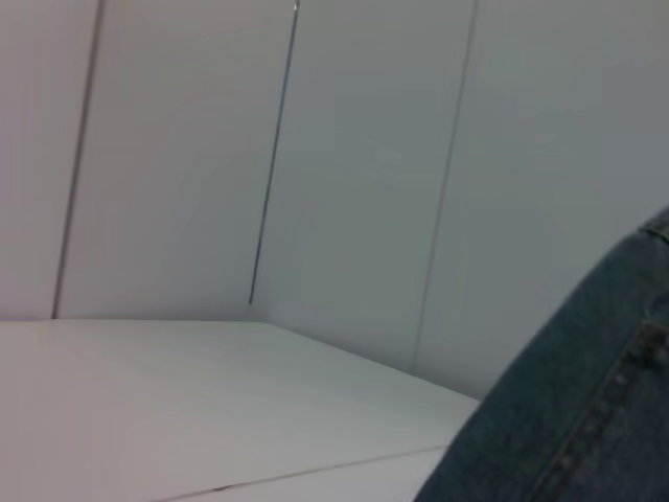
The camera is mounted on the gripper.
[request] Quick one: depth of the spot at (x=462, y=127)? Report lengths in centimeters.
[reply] 94.8 cm
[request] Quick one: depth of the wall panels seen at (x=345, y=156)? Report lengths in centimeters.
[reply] 109.4 cm
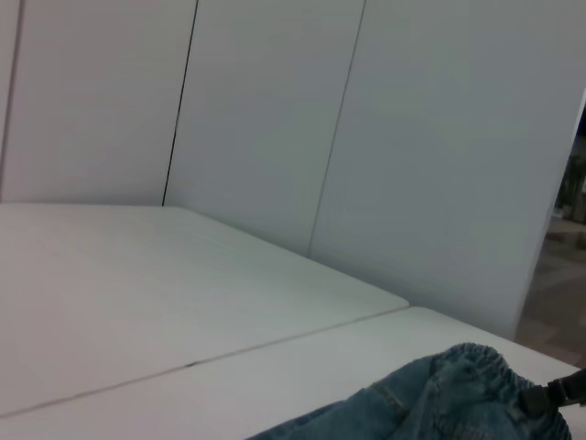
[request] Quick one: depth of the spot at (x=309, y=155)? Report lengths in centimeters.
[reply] 103.9 cm
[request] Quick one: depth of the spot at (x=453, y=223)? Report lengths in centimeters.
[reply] 89.1 cm
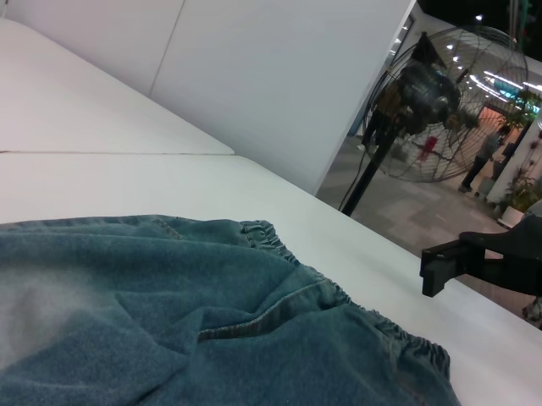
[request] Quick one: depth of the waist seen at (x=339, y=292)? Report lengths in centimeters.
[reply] 45.2 cm
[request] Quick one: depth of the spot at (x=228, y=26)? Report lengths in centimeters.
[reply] 93.0 cm
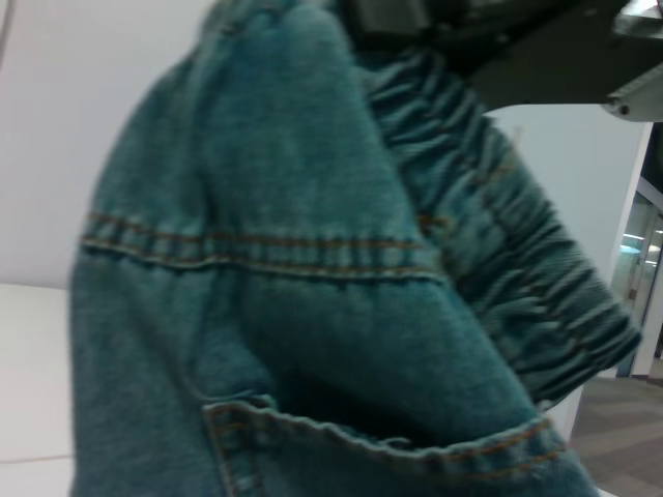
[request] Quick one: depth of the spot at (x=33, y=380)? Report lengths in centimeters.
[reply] 56.1 cm
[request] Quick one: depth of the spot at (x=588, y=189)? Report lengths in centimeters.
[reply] 76.2 cm
